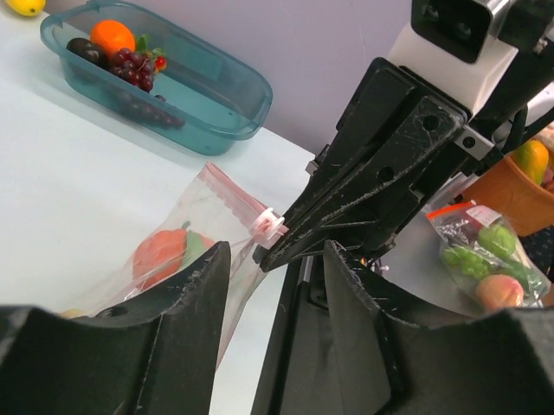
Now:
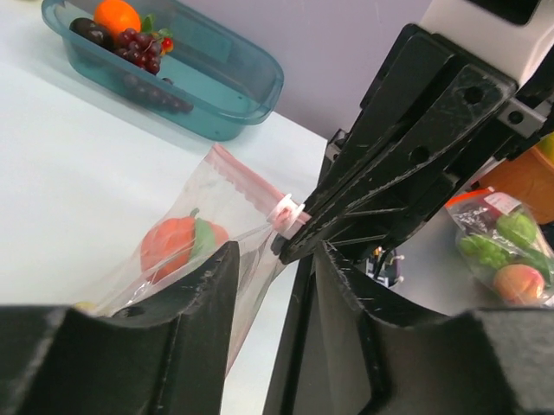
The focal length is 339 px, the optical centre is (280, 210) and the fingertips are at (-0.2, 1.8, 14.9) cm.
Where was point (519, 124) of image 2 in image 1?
[472, 148]
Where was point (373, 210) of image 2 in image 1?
[346, 223]
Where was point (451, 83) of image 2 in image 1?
[412, 111]
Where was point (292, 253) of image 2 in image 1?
[271, 262]
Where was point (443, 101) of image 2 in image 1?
[406, 127]
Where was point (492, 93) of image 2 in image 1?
[446, 122]
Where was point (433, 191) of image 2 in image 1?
[401, 206]
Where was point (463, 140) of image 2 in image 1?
[424, 161]
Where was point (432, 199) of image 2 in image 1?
[400, 213]
